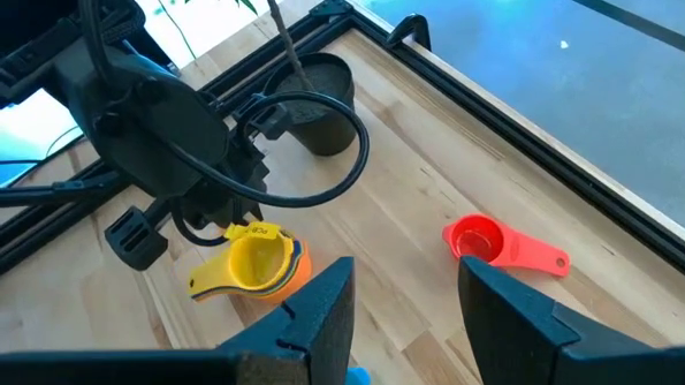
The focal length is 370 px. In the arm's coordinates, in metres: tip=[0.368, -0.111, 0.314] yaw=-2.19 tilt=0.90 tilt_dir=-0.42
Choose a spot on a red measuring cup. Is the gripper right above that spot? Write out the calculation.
Red measuring cup: at (479, 236)
Where the gripper would land: (459, 377)
Error right in the picture ≈ 0.038 m
Error up in the picture ≈ 0.145 m
Picture right, in the arm's axes = (cos(yaw), sin(yaw)) = (cos(-2.19), sin(-2.19)) = (-0.580, -0.814)
Picture up, in the arm's axes = (-sin(yaw), cos(yaw)) = (0.814, -0.580)
Move = error right · picture right + error up · picture up = 0.038 · (-0.580, -0.814) + 0.145 · (0.814, -0.580) = (0.096, -0.115) m
Goal = tip + move = (0.368, -0.111) + (0.096, -0.115) = (0.464, -0.226) m
Length of the move = √(0.096² + (-0.115)²) = 0.150 m
Lined up (within 0.02 m)? 0.150 ≥ 0.02, so no
